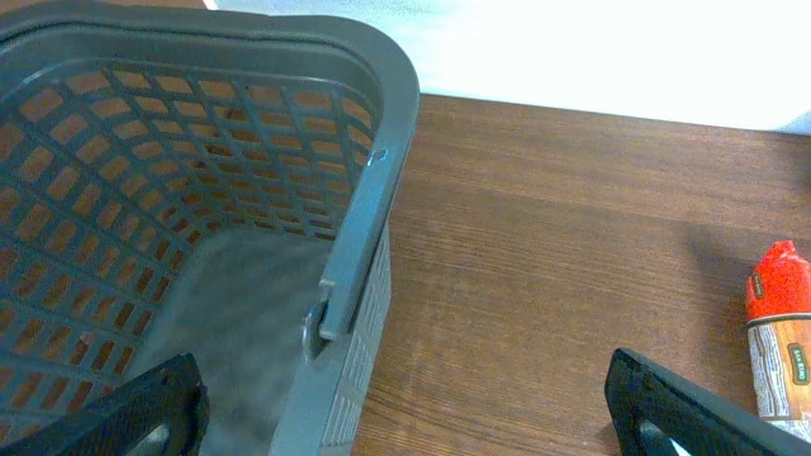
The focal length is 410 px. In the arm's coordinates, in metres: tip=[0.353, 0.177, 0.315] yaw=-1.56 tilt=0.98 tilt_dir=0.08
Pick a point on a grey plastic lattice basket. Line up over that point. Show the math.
Grey plastic lattice basket: pixel (200, 124)
Spot straight below the gripper: (444, 440)
Gap right in the picture: about -0.175 m
Gap up in the picture: about 0.211 m
Picture right, in the arm's axes = (cos(yaw), sin(yaw)) = (cos(-1.56), sin(-1.56)) = (0.011, -1.000)
Picture up, in the arm's axes = (-sin(yaw), cos(yaw)) = (1.000, 0.011)
Move = gap right * picture right + gap up * picture up = -0.175 * (0.011, -1.000) + 0.211 * (1.000, 0.011) = (0.209, 0.177) m
Target = tip + move = (0.353, 0.177) + (0.209, 0.177) = (0.562, 0.354) m
Distance to move = sqrt(0.209^2 + 0.177^2) = 0.274 m
Lined up to begin with (within 0.02 m)? 0.274 >= 0.02, so no
